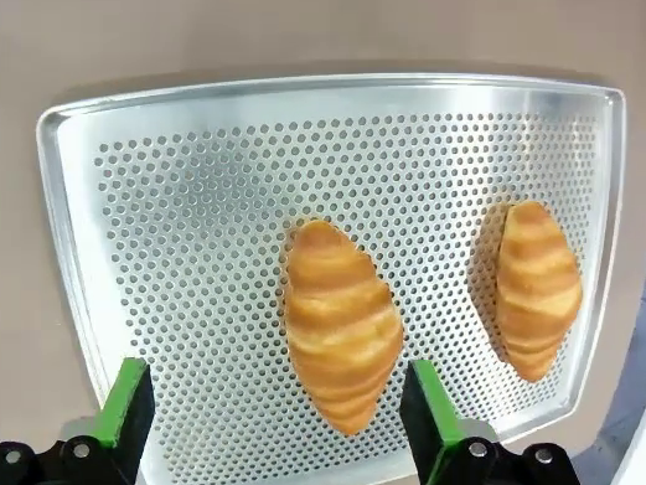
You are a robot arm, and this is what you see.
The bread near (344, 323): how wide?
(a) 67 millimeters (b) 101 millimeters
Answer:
a
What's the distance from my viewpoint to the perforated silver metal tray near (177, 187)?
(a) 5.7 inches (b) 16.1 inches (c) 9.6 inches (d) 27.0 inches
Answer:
c
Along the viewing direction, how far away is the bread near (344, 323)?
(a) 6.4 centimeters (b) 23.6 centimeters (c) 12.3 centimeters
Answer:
b
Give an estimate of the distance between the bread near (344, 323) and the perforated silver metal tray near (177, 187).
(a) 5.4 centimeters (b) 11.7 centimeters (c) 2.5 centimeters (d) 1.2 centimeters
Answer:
b
